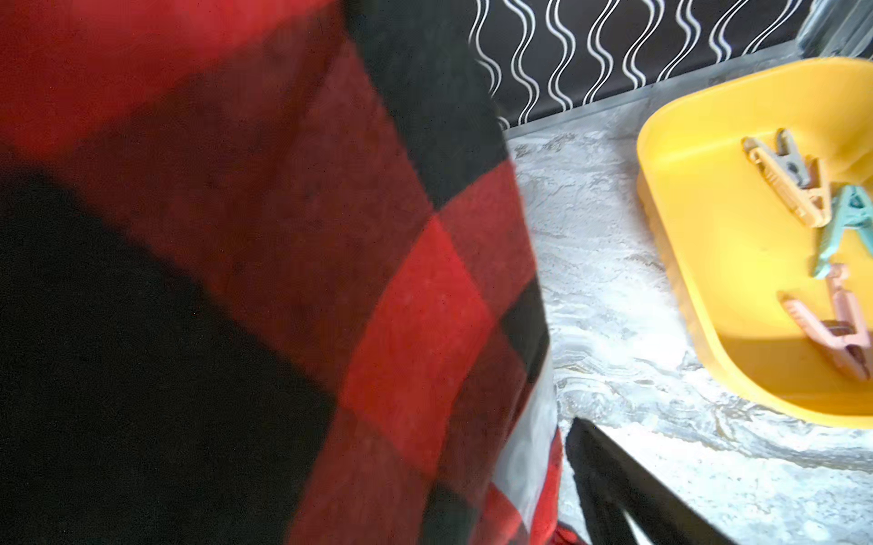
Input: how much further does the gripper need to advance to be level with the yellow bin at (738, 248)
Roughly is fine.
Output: Approximately 19cm
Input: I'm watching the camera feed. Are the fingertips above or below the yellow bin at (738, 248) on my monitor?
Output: Below
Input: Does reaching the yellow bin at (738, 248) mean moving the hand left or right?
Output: Right
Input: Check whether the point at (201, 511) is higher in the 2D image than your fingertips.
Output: No
